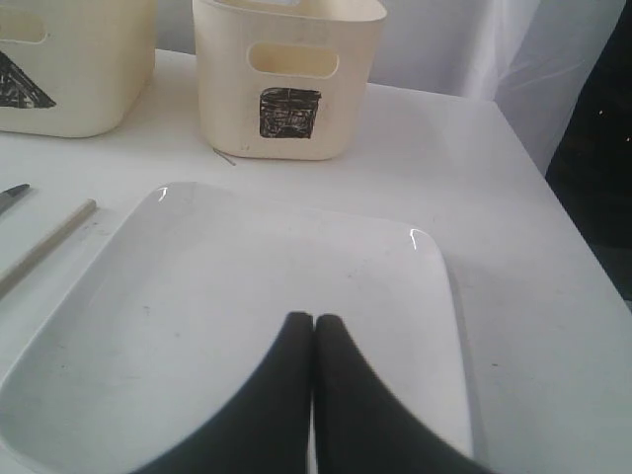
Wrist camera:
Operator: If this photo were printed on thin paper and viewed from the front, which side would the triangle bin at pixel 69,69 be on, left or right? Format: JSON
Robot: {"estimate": "left"}
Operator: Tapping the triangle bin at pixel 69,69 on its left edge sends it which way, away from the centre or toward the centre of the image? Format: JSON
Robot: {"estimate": "toward the centre"}
